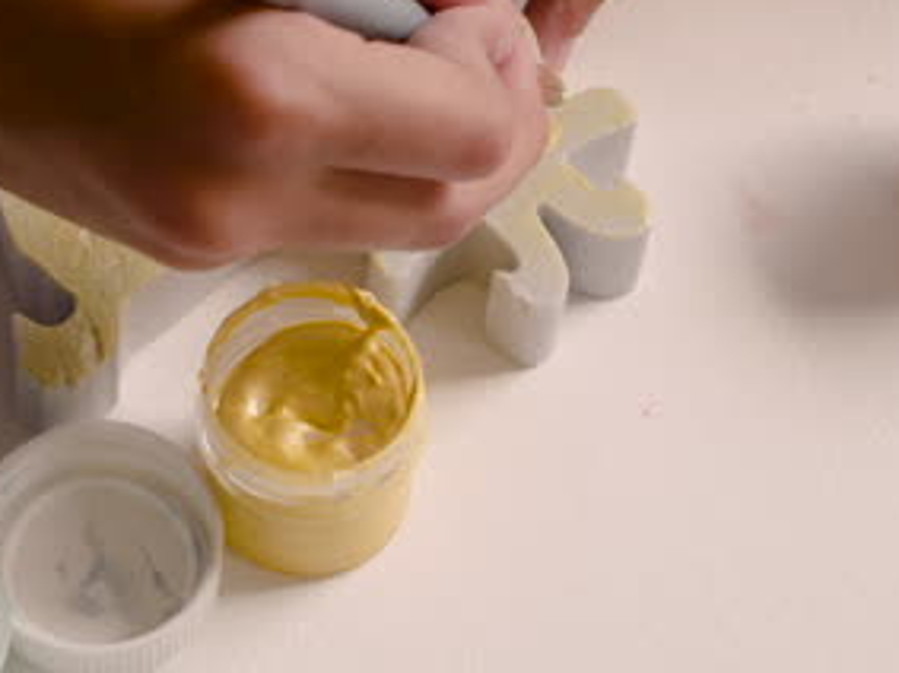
(1) Determine the physical width of the paint jar seen at (312, 426).
A. 3.3 centimetres
B. 4.7 centimetres
Solution: A.
